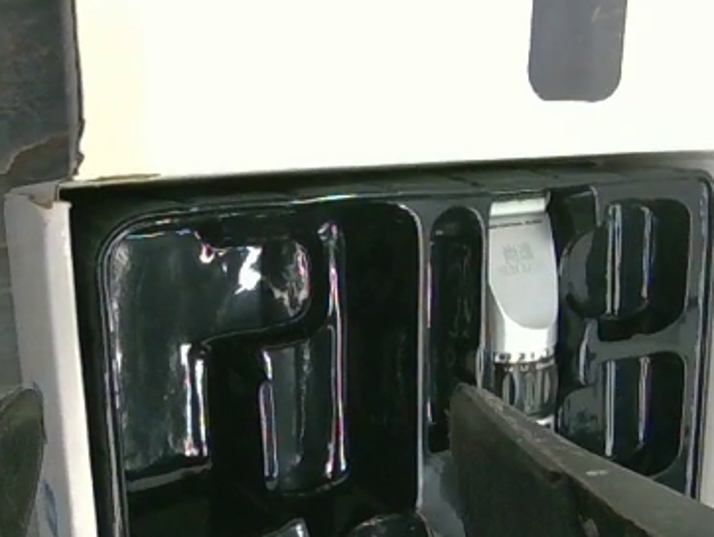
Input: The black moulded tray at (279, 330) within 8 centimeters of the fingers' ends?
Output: No.
